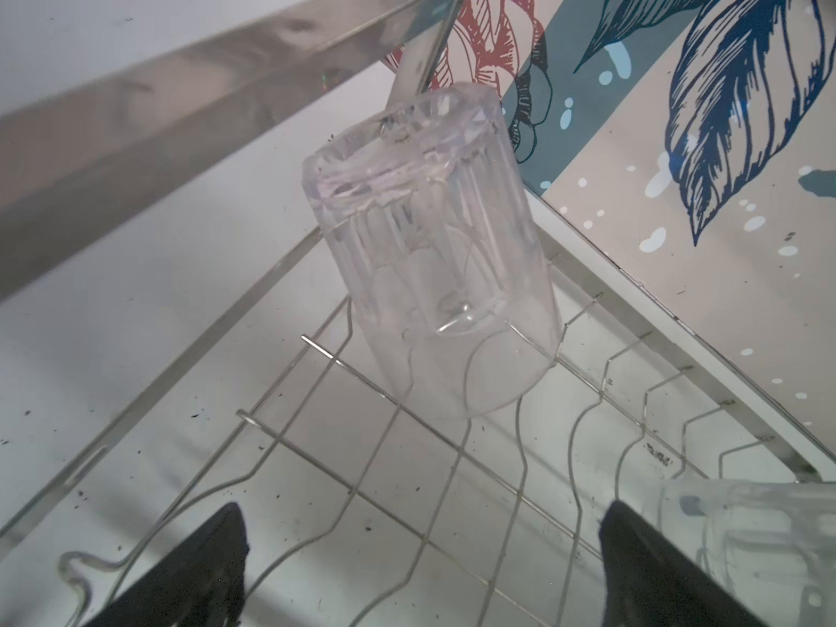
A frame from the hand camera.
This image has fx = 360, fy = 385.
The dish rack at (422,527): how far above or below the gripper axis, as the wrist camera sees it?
down: 9.2cm
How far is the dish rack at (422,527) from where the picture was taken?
19.0cm
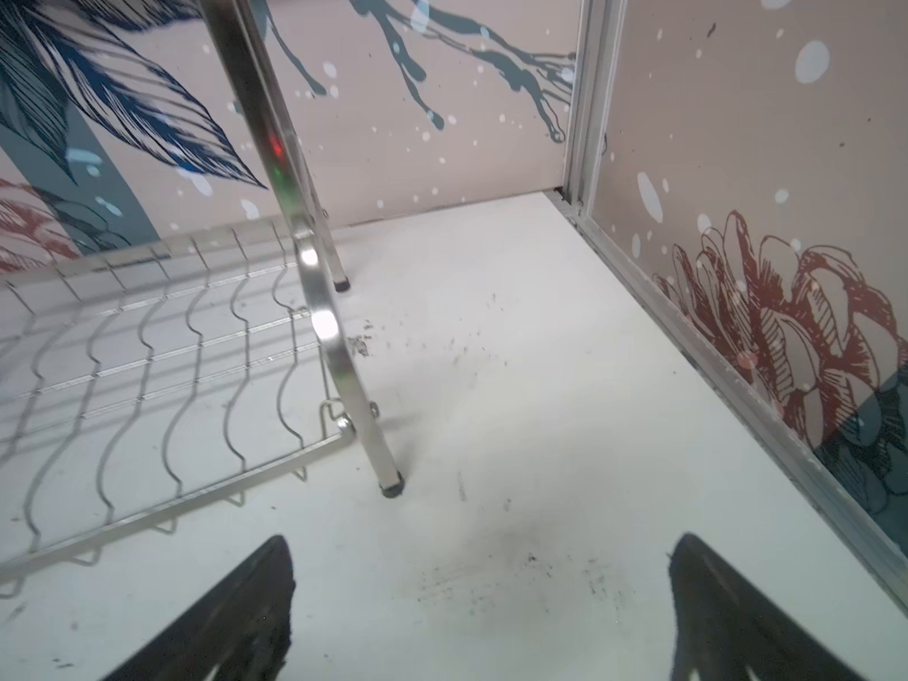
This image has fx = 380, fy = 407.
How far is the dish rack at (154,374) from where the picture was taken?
34.1cm
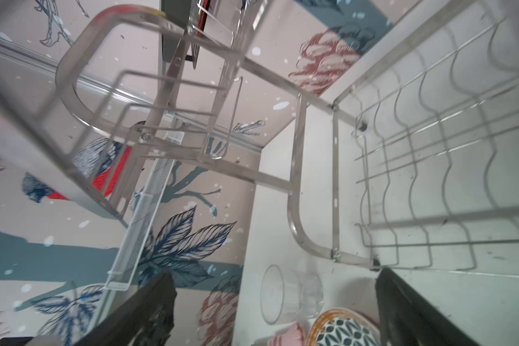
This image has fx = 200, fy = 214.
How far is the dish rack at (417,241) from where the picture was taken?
25.7cm
